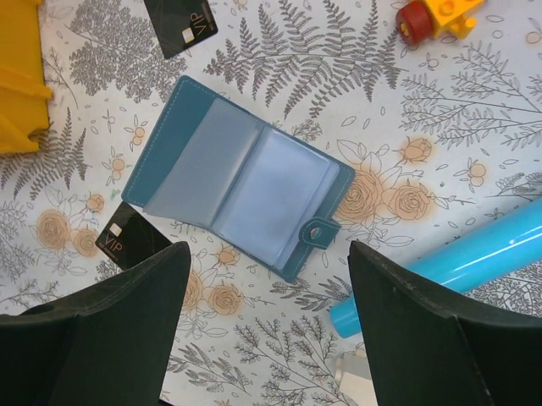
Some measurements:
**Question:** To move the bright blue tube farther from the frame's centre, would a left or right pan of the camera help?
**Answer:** left

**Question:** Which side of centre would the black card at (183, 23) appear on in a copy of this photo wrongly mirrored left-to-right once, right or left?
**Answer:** right

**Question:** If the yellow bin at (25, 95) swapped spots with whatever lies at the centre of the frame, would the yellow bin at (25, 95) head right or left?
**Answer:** right

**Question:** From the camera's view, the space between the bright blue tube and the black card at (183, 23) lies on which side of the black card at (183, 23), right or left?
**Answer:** right

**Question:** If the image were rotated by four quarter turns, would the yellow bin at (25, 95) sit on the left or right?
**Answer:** left

